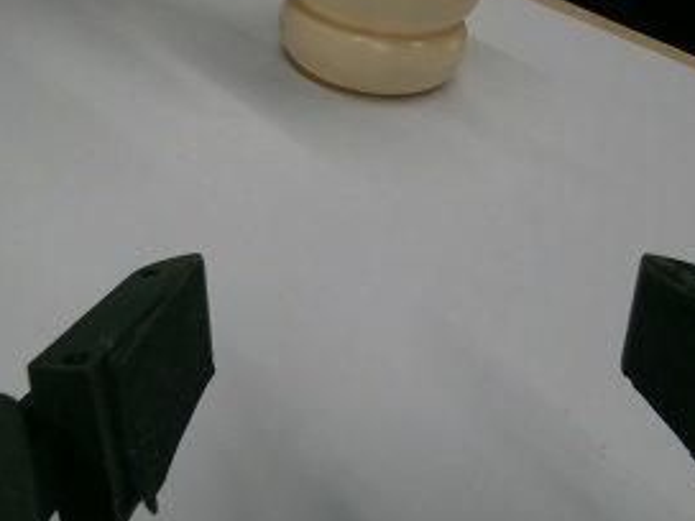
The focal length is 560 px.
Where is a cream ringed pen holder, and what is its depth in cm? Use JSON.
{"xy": [371, 14], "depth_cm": 25.3}
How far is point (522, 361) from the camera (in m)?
0.179
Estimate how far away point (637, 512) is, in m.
0.149
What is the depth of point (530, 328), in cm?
19.0
